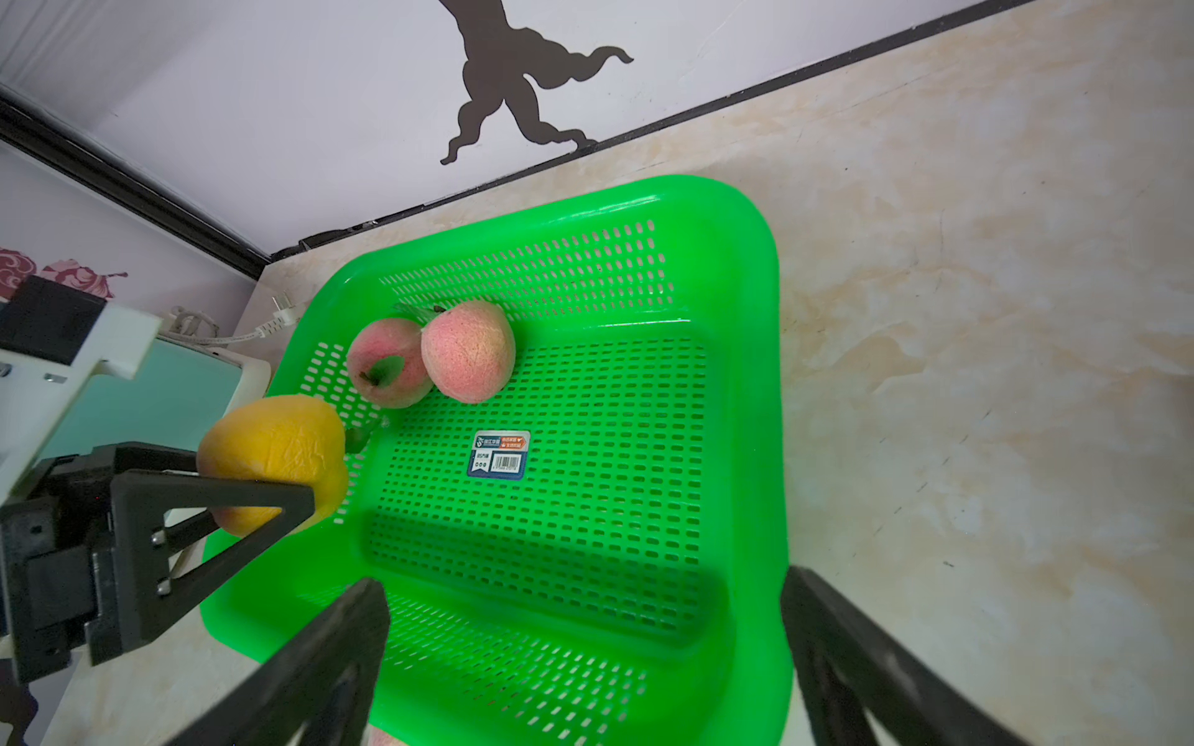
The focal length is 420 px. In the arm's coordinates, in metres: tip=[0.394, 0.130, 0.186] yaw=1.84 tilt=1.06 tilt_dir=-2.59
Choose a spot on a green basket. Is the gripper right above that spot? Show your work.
Green basket: at (582, 589)
Where the gripper would land: (723, 615)
Error right in the picture ≈ -0.085 m
Error up in the picture ≈ 0.013 m
Picture right, in the arm's axes = (cos(yaw), sin(yaw)) = (cos(1.84), sin(1.84)) = (-0.266, 0.964)
Picture up, in the arm's axes = (-sin(yaw), cos(yaw)) = (-0.964, -0.266)
Move = error right × picture right + error up × picture up = -0.085 × (-0.266, 0.964) + 0.013 × (-0.964, -0.266) = (0.010, -0.085) m
Target = tip + move = (0.394, 0.130) + (0.010, -0.085) = (0.404, 0.045) m
Length of the move = √(0.010² + (-0.085)²) = 0.086 m
Lined up (within 0.02 m)? 0.086 ≥ 0.02, so no
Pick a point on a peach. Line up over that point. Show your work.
Peach: at (466, 335)
Where the gripper would land: (723, 615)
Error right in the picture ≈ -0.146 m
Error up in the picture ≈ 0.167 m
Picture right, in the arm's axes = (cos(yaw), sin(yaw)) = (cos(1.84), sin(1.84)) = (-0.266, 0.964)
Picture up, in the arm's axes = (-sin(yaw), cos(yaw)) = (-0.964, -0.266)
Move = error right × picture right + error up × picture up = -0.146 × (-0.266, 0.964) + 0.167 × (-0.964, -0.266) = (-0.122, -0.185) m
Target = tip + move = (0.394, 0.130) + (-0.122, -0.185) = (0.272, -0.055) m
Length of the move = √((-0.122)² + (-0.185)²) = 0.222 m
Lined up before moving (within 0.02 m)? 0.222 ≥ 0.02, so no
